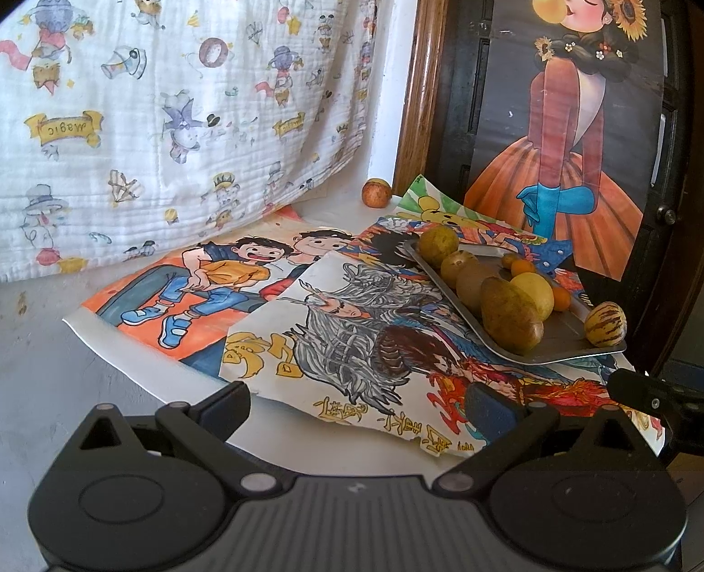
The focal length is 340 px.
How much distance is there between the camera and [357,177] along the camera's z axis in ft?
2.58

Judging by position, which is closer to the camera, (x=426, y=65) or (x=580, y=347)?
(x=580, y=347)

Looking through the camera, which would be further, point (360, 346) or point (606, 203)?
point (606, 203)

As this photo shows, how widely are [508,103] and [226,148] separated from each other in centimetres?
86.1

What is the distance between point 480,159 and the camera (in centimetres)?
91.8

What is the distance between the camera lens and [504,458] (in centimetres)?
6.1

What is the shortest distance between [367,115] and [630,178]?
0.82 metres

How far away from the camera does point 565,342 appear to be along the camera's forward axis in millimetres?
300

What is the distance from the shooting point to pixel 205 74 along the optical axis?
0.27m

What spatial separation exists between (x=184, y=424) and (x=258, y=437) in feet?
0.33

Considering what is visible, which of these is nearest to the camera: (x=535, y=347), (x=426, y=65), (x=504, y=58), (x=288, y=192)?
(x=535, y=347)

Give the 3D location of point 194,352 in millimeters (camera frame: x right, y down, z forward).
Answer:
(-112, 47, 218)

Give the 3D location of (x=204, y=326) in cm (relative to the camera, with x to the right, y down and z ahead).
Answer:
(-11.7, 3.1, 24.6)

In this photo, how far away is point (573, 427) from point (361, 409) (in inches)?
5.06

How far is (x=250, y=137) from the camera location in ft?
1.20

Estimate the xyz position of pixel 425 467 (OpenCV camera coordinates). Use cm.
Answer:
(3.9, 9.5, 15.5)

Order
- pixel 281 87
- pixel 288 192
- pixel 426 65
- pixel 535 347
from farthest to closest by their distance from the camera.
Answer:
pixel 426 65, pixel 288 192, pixel 281 87, pixel 535 347

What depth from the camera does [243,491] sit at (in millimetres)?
53

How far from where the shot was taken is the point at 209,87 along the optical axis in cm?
27.9

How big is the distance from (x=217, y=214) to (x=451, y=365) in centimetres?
29.3

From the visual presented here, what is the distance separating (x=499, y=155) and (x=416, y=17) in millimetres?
475

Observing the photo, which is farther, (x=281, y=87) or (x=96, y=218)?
(x=281, y=87)

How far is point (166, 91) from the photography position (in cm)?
24.0
